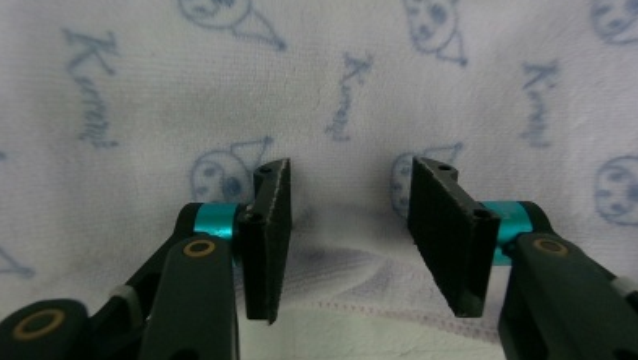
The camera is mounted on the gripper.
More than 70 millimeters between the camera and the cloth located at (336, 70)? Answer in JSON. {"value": true}
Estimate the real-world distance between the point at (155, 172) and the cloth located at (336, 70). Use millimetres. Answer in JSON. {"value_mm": 73}
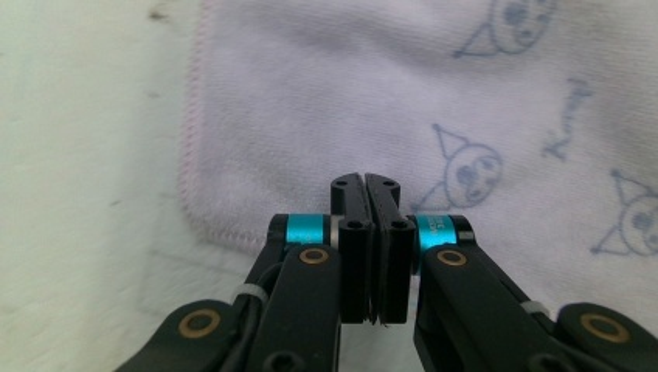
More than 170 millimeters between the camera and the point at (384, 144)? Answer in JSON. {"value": false}
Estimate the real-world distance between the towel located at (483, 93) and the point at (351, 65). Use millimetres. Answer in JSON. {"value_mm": 45}
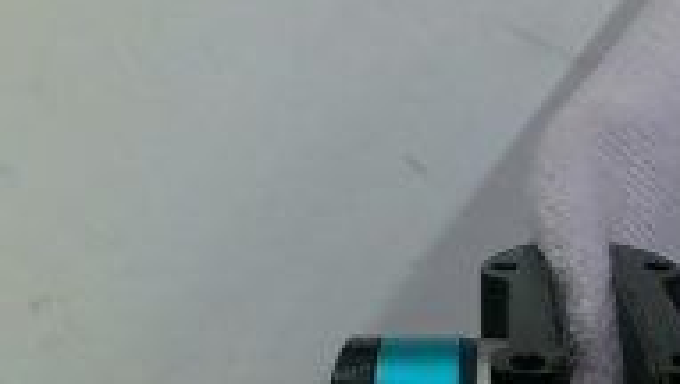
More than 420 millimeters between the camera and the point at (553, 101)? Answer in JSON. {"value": false}
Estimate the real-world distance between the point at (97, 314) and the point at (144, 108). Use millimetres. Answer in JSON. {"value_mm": 50}
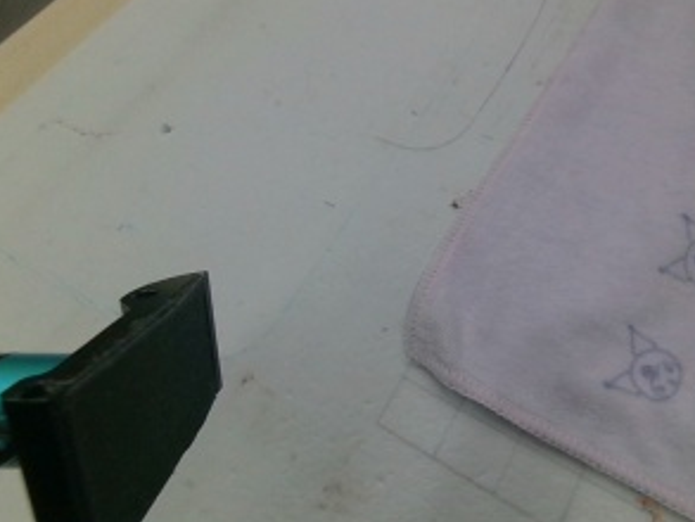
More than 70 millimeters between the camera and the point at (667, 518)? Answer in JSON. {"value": true}
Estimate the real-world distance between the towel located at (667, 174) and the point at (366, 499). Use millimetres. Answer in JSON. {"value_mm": 186}
